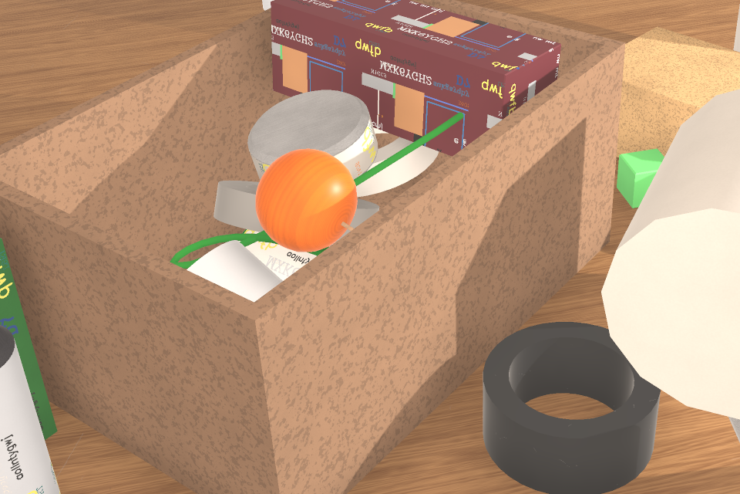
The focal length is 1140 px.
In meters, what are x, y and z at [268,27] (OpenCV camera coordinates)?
(-0.078, -0.169, 0.875)

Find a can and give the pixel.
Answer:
(316, 129)

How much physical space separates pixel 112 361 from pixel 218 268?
0.278 ft

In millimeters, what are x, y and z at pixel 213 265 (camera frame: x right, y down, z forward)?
(-94, 11, 687)

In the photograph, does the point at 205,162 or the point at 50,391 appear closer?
the point at 50,391

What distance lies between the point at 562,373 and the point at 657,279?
34.5 cm

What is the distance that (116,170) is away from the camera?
0.80 m

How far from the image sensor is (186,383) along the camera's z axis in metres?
0.64

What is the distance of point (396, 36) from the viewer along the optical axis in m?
0.79

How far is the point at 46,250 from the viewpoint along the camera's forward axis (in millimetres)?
671

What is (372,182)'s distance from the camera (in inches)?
32.03

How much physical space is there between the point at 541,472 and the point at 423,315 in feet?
0.39

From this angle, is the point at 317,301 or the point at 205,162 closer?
the point at 317,301

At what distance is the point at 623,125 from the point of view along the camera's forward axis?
38.57 inches

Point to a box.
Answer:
[410,64]

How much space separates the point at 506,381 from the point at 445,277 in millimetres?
74

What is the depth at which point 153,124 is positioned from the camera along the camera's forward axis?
813mm

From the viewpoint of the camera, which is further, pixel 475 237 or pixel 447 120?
pixel 447 120

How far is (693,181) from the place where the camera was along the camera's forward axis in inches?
16.13
